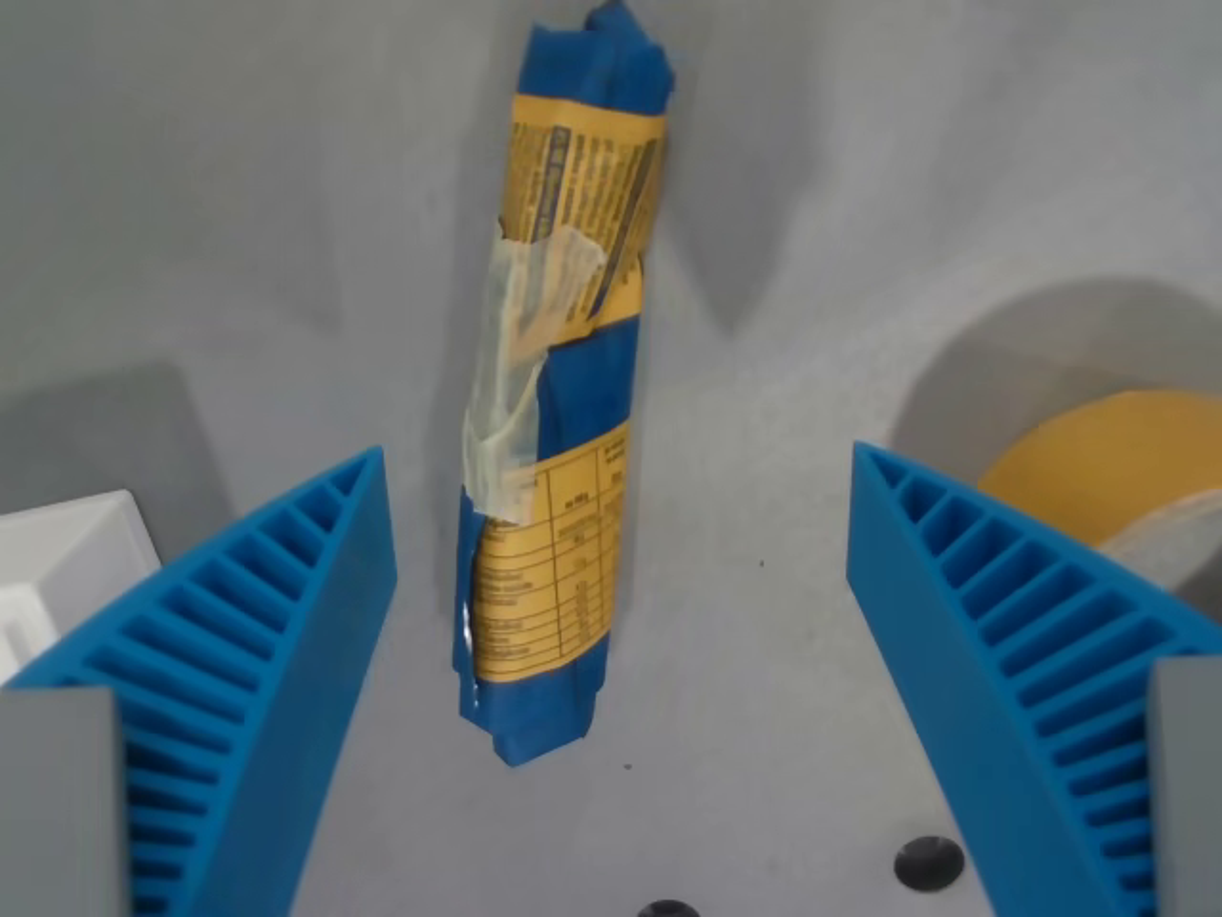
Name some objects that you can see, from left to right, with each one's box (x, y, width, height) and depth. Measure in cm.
- white plastic box: [0, 491, 160, 191], 23.2 cm
- blue and yellow wrapper: [453, 2, 221, 762], 23.5 cm
- yellow tape roll: [978, 390, 244, 156], 22.8 cm

